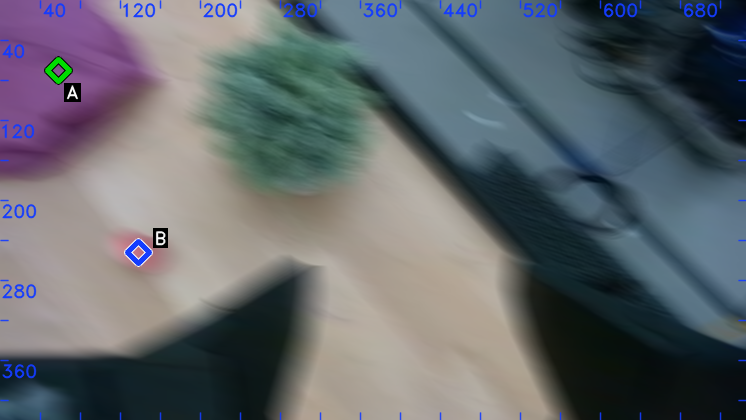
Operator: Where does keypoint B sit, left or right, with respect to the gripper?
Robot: left
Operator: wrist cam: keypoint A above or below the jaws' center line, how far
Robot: 57 mm up
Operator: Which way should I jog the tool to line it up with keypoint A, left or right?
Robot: left
